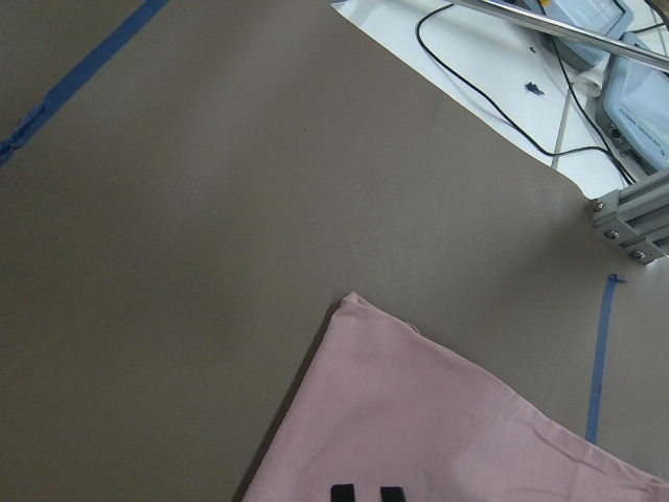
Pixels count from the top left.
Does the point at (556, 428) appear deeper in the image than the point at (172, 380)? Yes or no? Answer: yes
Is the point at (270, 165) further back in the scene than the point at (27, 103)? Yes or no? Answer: yes
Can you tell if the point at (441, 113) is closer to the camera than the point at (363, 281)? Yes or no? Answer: no
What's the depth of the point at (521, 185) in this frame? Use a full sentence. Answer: The distance from the camera to the point at (521, 185) is 39.8cm.
